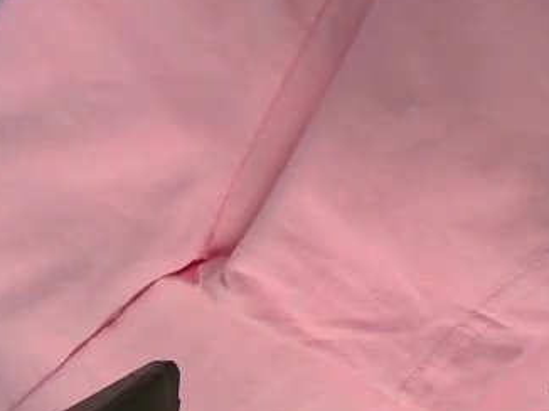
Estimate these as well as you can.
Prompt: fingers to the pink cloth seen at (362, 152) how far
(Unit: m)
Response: Roughly 0.068 metres.

